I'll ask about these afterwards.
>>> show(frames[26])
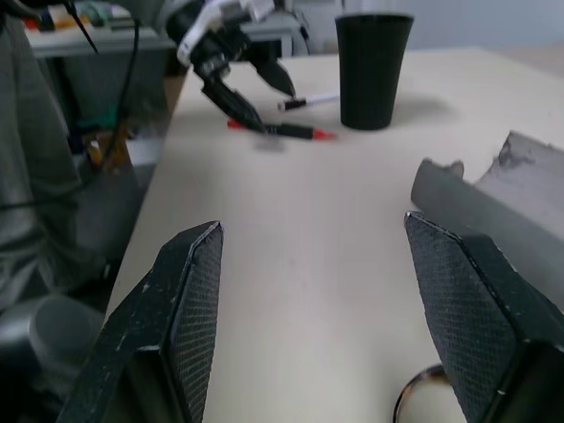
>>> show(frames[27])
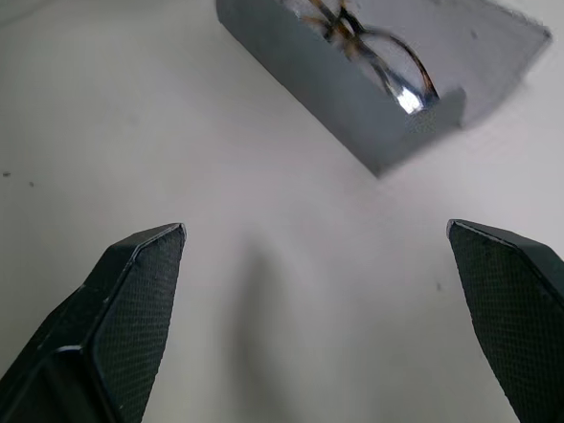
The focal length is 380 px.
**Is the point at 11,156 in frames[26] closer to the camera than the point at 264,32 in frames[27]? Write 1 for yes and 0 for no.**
0

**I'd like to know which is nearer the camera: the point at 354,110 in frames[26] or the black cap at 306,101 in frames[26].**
the point at 354,110 in frames[26]

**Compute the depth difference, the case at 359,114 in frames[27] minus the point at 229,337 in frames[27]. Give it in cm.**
4.1 centimetres

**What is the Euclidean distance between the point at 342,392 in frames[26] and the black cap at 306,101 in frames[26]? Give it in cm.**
40.3 centimetres

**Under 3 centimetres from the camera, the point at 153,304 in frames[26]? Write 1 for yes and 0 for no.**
0

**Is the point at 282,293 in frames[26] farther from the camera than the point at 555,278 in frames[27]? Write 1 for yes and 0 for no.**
1

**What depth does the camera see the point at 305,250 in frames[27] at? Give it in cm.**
15.6 centimetres

